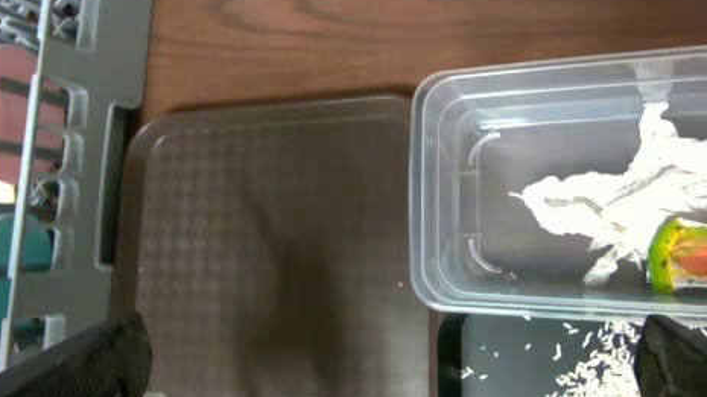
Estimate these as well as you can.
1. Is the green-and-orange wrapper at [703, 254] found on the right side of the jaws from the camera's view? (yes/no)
Yes
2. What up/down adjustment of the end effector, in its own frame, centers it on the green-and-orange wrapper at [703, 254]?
Down 0.090 m
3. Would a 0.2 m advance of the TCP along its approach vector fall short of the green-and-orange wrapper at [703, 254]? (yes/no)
No
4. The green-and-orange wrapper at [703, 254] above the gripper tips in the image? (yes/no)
Yes
